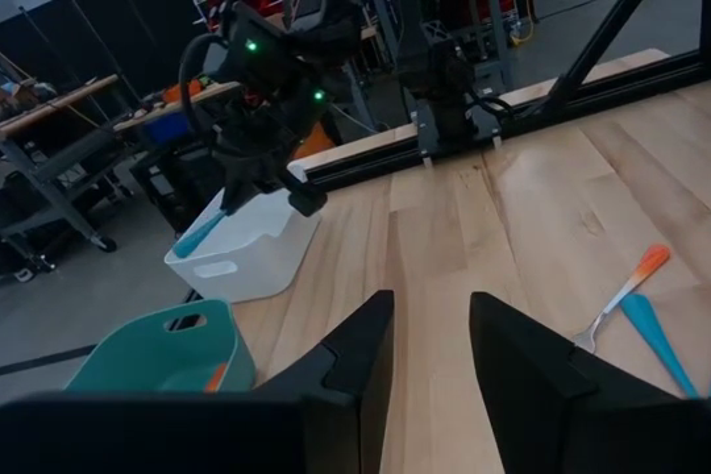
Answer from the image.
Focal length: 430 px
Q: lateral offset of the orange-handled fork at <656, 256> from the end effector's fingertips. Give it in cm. right by 21.2
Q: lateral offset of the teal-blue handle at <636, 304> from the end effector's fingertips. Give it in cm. right by 17.6
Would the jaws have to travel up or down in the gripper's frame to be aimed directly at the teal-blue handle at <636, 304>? down
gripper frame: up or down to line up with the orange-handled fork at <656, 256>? down
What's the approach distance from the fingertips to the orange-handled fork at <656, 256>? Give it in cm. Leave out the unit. 24.6
